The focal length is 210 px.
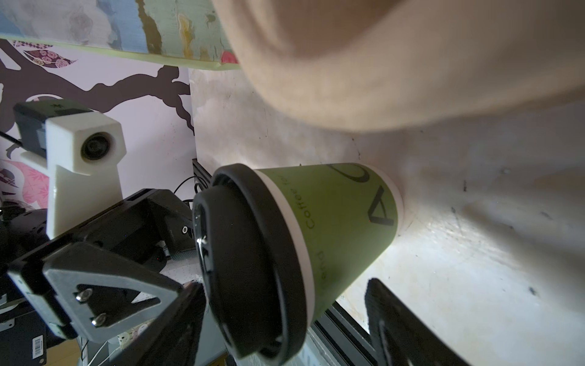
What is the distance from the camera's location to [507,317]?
0.346ft

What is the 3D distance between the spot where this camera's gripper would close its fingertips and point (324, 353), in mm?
203

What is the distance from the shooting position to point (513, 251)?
10.0 cm

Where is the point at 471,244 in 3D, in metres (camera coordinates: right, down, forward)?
(0.103, 0.036, 0.113)

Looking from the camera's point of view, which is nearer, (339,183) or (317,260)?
(317,260)

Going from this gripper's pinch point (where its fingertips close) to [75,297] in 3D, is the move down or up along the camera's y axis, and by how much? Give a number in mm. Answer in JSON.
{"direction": "down", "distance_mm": 23}

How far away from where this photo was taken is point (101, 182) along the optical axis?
0.529ft

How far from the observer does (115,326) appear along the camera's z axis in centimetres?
13.8

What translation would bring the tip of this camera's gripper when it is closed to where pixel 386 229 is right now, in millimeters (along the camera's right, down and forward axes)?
(61, -20, 26)

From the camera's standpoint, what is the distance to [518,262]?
0.099m

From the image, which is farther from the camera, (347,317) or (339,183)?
(347,317)

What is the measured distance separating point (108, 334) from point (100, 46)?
0.198 m

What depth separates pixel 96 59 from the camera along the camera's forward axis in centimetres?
50.4

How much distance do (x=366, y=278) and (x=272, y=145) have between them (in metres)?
0.172

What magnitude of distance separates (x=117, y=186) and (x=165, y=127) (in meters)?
0.518

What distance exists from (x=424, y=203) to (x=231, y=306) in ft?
0.407

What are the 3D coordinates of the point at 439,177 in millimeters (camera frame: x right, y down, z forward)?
(91, 2, 121)

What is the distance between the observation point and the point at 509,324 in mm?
105

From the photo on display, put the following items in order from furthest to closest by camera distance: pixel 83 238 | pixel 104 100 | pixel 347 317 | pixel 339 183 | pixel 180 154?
pixel 180 154, pixel 104 100, pixel 347 317, pixel 83 238, pixel 339 183

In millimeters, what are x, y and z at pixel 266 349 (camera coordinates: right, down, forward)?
(-7, 69, 86)

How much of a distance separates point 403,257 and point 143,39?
263 millimetres

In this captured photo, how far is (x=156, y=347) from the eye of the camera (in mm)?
61

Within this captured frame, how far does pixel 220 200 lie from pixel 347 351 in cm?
21.8

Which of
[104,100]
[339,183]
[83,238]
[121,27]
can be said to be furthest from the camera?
[104,100]

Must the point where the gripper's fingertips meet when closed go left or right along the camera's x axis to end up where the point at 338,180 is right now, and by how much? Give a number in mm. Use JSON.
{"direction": "right", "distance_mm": 30}

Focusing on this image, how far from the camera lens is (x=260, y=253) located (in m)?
0.075

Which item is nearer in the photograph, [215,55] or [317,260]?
[317,260]
